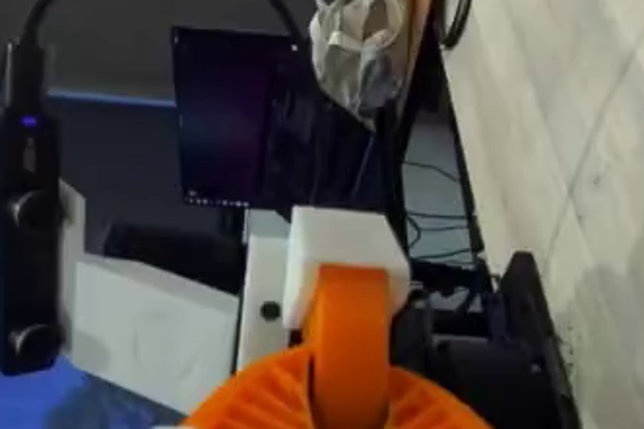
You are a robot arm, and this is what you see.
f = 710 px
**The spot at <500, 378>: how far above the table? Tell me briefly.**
It's 0.038 metres up.

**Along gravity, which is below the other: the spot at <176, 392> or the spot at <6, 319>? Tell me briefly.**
The spot at <176, 392> is lower.

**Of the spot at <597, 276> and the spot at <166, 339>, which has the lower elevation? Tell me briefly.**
The spot at <597, 276> is lower.

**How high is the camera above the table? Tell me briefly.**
The camera is at 0.193 metres.

